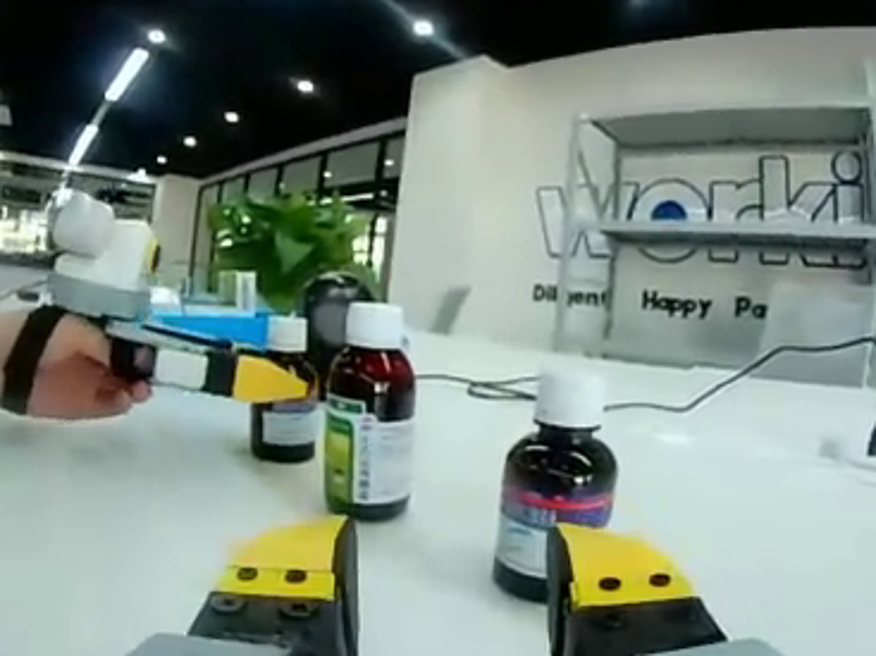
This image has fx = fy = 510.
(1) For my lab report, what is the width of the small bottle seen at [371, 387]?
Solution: 44mm
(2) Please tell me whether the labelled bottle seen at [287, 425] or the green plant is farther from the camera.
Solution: the green plant
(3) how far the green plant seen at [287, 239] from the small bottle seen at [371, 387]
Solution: 653mm
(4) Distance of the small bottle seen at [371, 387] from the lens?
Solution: 246mm
